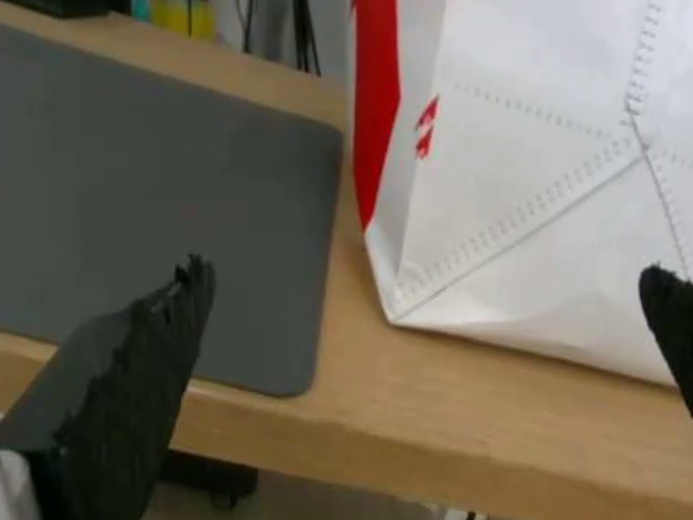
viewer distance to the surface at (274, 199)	0.361 m
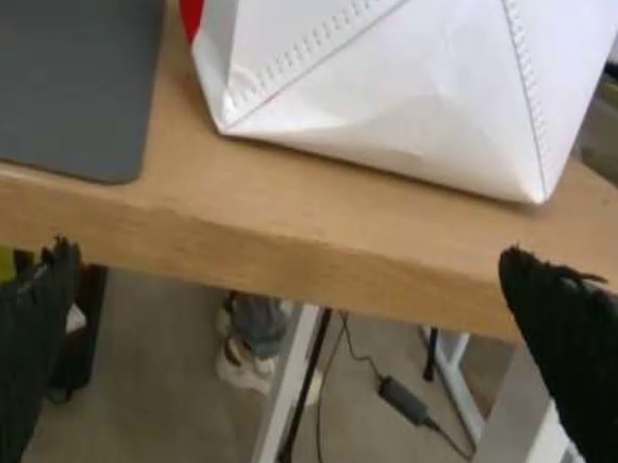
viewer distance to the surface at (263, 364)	1.302 m
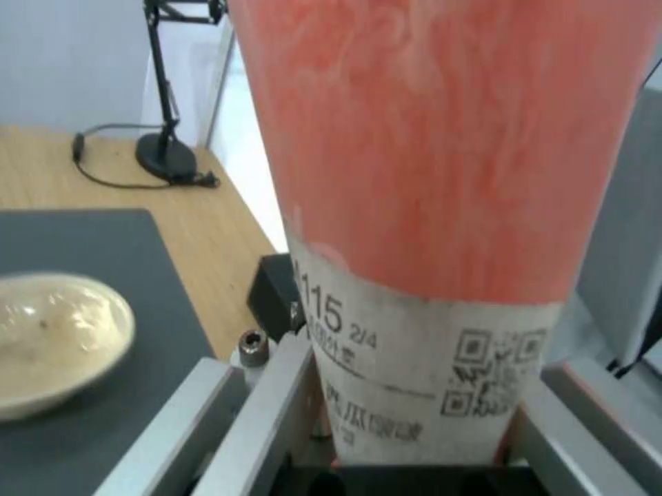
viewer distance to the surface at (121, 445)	0.417 m
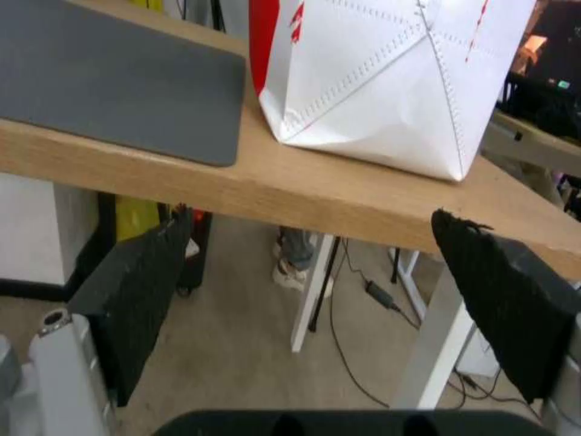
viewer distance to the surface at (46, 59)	0.262 m
